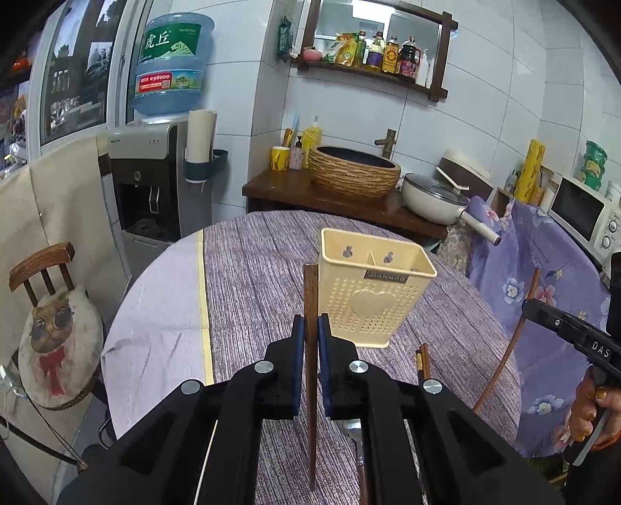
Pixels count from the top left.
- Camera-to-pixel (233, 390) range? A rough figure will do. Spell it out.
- Seven centimetres.
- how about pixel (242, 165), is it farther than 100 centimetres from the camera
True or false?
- False.
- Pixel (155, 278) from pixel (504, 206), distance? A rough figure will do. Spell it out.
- One hundred fifty-three centimetres.
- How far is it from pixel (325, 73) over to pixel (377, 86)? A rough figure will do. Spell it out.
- Twenty-six centimetres.
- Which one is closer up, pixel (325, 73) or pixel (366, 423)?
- Pixel (366, 423).
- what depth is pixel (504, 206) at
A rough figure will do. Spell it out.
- Ninety-seven centimetres.
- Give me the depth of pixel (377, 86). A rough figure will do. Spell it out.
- Ninety centimetres.
